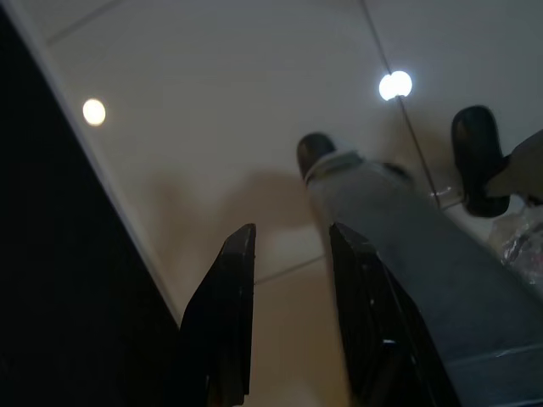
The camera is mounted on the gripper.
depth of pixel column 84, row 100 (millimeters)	586
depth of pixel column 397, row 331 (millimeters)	70
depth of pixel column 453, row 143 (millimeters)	566
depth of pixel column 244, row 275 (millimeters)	86
